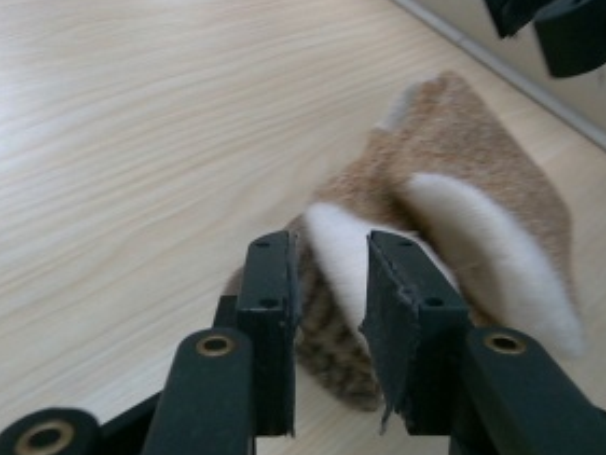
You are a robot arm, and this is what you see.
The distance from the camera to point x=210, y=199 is 24.3 centimetres.
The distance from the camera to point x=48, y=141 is 24.3 centimetres.
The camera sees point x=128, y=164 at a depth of 24.5 centimetres.
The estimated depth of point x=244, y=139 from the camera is 27.7 centimetres.
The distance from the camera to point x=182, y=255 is 21.9 centimetres.
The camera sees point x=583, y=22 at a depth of 13.9 centimetres.
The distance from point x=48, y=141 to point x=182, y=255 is 9.9 centimetres.
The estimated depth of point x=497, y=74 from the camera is 39.0 centimetres.
